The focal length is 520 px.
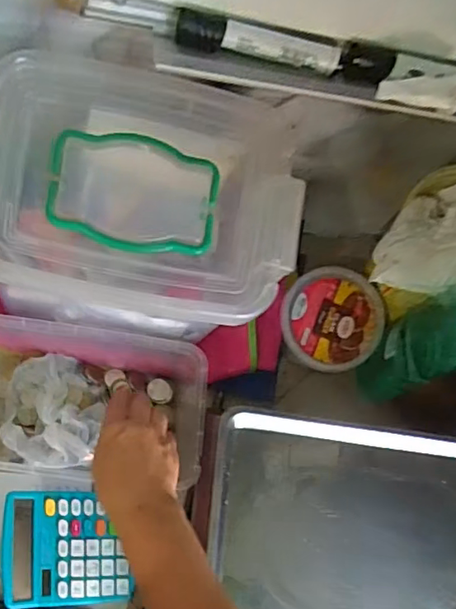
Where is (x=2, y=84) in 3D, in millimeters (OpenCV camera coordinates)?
(-197, -172, 478)

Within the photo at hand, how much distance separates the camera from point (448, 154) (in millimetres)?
732

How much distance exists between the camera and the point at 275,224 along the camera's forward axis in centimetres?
53.4

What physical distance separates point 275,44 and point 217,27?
0.047 m

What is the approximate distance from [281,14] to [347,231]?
348 mm

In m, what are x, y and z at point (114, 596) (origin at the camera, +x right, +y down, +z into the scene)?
(-0.117, 0.307, 0.478)

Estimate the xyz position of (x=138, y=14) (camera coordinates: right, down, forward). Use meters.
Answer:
(-0.083, -0.207, 0.489)

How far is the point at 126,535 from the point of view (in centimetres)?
37.2

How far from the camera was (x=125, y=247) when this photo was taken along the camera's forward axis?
49.5 cm

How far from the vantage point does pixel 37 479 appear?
0.506 metres

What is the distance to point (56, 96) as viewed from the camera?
1.691 ft

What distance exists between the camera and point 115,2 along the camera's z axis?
0.480 meters

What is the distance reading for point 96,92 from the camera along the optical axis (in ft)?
1.758

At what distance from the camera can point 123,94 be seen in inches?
21.36
